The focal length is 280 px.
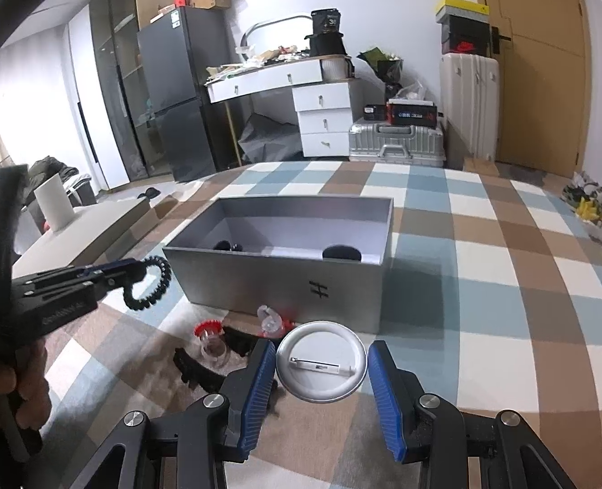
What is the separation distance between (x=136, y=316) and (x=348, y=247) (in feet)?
0.740

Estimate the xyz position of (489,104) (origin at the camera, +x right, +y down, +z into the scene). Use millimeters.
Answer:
(944, -763, 1061)

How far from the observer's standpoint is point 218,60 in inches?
68.88

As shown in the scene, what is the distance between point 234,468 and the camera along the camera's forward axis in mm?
122

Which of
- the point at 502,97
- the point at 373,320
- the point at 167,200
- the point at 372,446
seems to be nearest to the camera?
the point at 372,446

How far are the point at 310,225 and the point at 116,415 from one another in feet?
0.813

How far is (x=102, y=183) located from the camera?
2.648 m

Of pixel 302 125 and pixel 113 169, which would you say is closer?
pixel 302 125

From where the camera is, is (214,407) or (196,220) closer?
(214,407)

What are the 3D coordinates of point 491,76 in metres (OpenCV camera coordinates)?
(0.921, -0.896, 0.969)

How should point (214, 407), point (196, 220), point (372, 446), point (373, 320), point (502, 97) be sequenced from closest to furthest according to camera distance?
point (214, 407), point (372, 446), point (373, 320), point (196, 220), point (502, 97)

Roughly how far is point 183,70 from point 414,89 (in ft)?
4.994

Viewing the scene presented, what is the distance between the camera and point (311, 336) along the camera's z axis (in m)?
0.125

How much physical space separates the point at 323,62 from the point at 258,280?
5.127 ft

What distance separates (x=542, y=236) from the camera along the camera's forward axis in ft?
0.817

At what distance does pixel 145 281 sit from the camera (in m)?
0.298

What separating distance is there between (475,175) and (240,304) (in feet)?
1.422

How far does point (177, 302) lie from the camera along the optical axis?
0.840ft

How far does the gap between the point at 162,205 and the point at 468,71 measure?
145.2 centimetres

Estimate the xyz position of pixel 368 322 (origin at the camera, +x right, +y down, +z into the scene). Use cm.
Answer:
(4.7, 5.5, 18.8)

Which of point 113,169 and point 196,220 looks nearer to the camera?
point 196,220

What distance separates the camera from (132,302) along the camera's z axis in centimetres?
19.4

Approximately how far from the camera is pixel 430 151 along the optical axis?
46.41 inches
